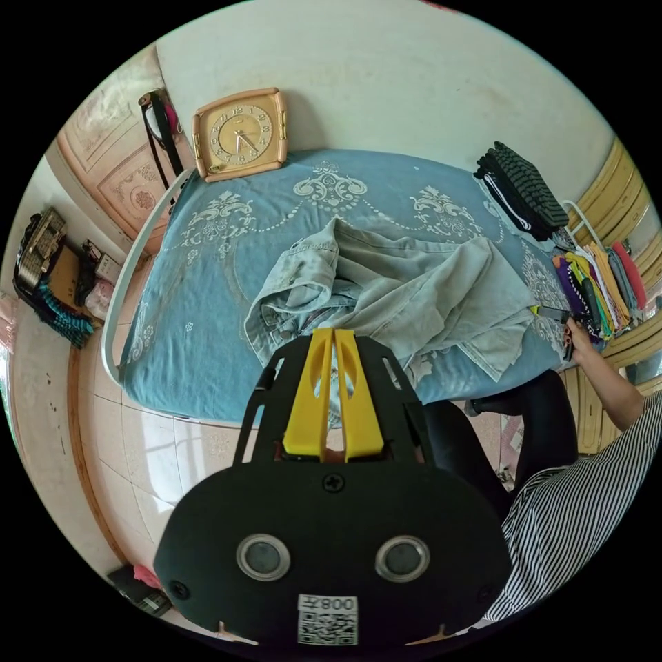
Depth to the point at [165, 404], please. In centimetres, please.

31.6 centimetres

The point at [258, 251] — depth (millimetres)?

422 millimetres

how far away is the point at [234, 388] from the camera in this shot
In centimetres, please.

33.0 centimetres

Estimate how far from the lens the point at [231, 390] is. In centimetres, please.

32.9 centimetres

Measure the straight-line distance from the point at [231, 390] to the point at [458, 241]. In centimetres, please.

67.0 centimetres

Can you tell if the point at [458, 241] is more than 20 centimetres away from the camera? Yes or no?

yes

